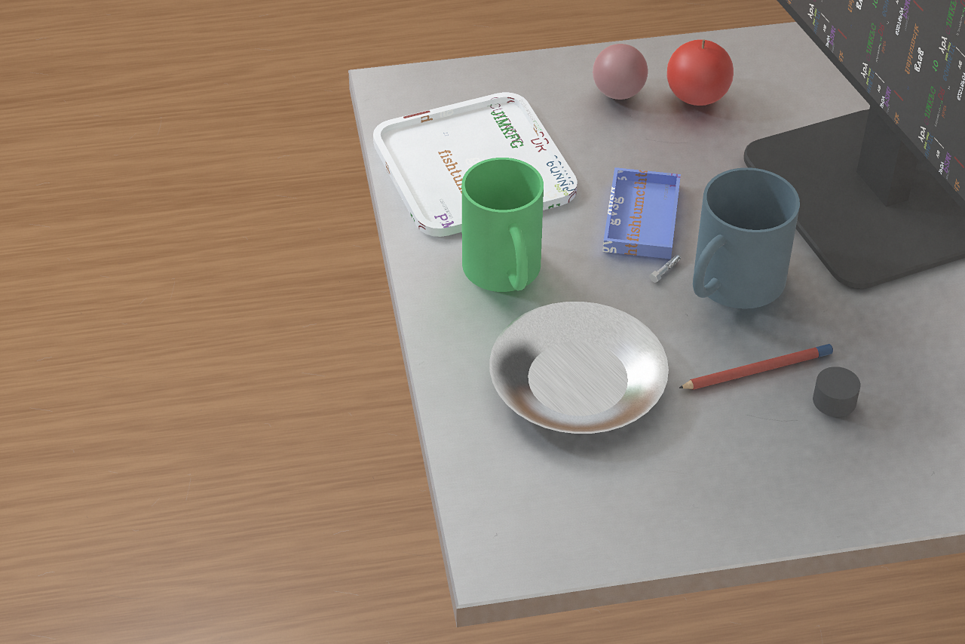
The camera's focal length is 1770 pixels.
The range from the camera to the ball at (620, 71) is 1.79 m.
From the lens, the spot at pixel (557, 412) is about 1.53 m away.
The actual distance between the spot at pixel (838, 120) and the ball at (620, 71) is close to 0.23 m.
The range from the camera to the plate at (578, 367) is 1.57 m.
From the camera's viewpoint, the closer of the bolt at (663, 269) and the spot at pixel (372, 558) is the bolt at (663, 269).
Measured from the camera, the tray at (460, 142) is 1.78 m away.
The depth at the spot at pixel (325, 189) is 2.84 m.
The camera is separated from the spot at pixel (838, 120) by 1.80 m.
